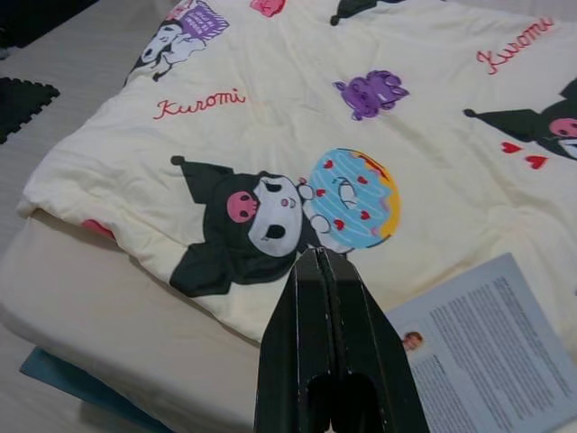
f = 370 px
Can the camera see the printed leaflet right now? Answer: yes
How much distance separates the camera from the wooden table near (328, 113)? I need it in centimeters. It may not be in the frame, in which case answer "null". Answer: null
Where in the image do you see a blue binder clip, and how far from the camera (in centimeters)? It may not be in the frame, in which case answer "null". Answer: null
